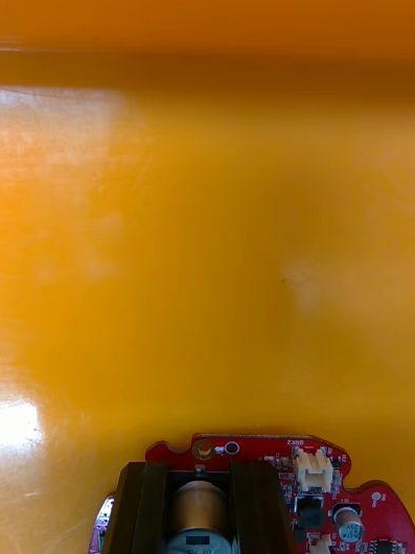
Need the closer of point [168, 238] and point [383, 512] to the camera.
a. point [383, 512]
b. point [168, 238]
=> b.
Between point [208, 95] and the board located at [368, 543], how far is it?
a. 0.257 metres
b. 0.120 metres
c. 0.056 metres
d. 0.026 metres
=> b.
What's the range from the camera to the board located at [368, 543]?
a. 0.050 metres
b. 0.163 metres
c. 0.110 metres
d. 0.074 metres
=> c.
